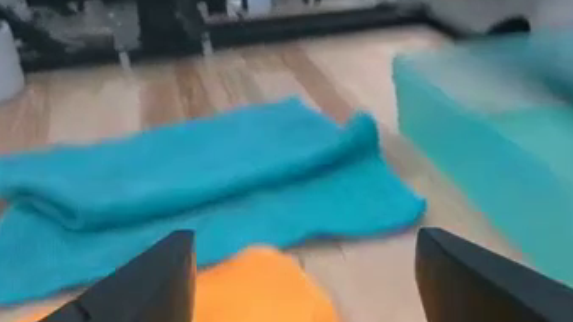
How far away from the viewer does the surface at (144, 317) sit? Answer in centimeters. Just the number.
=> 7.1
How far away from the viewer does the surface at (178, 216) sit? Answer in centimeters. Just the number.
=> 38.4
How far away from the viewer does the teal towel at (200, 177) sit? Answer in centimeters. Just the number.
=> 39.8
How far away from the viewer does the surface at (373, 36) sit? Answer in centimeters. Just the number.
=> 75.9
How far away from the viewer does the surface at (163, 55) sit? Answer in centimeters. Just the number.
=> 71.9
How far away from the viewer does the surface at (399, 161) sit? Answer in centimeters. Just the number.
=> 45.1
